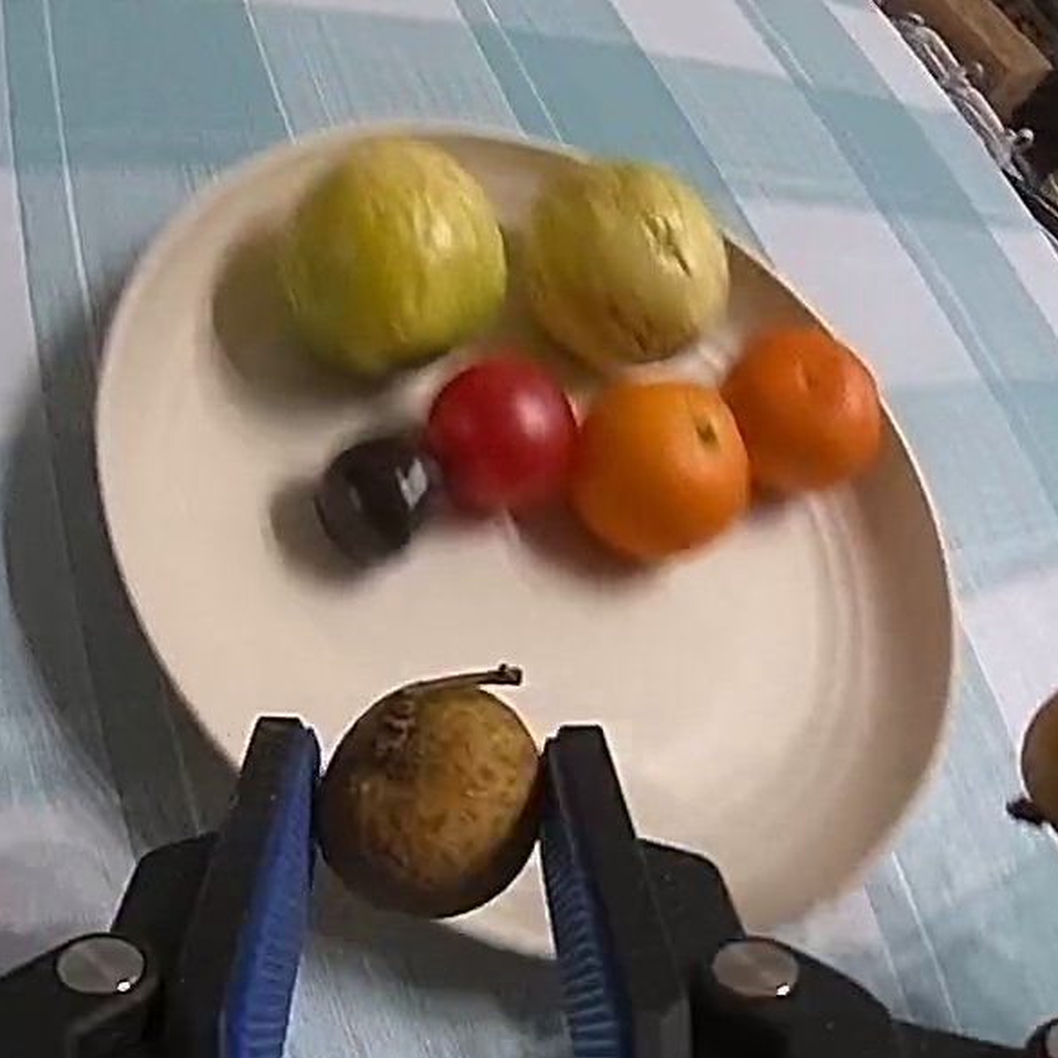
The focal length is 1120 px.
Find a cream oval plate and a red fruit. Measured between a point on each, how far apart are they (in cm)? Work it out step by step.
Cream oval plate: pixel (764, 685), depth ≈ 24.1 cm
Red fruit: pixel (504, 432), depth ≈ 22.0 cm
Offset across the image ≈ 8.3 cm
Depth offset = 24.1 - 22.0 = 2.1 cm
Straight-line distance = √(offset across the image² + depth offset²) = √(8.3² + 2.1²) = 8.6 cm
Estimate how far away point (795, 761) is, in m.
0.231
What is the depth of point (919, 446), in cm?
31.7
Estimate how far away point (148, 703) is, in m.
0.193
